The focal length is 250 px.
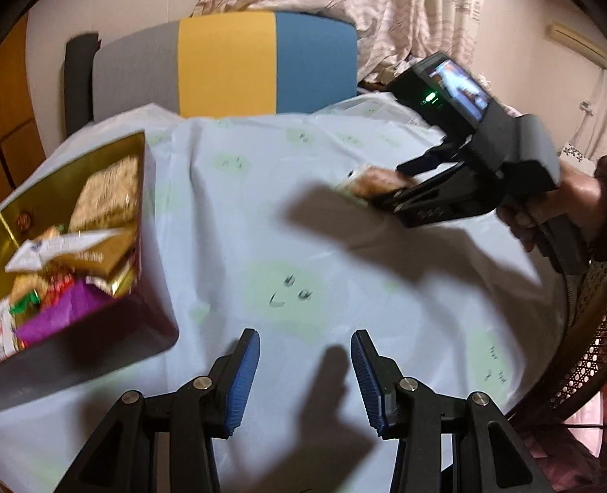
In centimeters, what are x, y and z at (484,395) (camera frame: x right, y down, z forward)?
(6.2, 4.9, 5.7)

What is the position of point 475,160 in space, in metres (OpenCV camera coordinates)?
(0.104, -0.055, 0.121)

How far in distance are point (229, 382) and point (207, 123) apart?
1.338 feet

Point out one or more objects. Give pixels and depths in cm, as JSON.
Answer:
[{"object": "gold-lined snack box", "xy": [151, 310], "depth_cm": 10.1}, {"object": "packet", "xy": [371, 182], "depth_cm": 25.0}]

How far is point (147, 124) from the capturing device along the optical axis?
0.458m

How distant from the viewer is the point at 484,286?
184 millimetres

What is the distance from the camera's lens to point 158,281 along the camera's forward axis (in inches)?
5.05

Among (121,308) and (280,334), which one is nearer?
(121,308)

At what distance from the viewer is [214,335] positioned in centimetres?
13.4

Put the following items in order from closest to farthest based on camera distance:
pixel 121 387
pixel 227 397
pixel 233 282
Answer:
pixel 227 397 → pixel 121 387 → pixel 233 282

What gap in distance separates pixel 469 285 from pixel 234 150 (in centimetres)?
31.3

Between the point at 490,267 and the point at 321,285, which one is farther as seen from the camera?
the point at 490,267

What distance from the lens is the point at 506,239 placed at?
249 millimetres

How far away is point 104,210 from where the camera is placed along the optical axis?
167mm

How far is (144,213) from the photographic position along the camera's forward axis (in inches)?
5.46

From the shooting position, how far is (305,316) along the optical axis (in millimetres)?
149

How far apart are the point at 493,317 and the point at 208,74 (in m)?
1.062

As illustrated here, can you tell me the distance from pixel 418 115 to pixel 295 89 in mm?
954
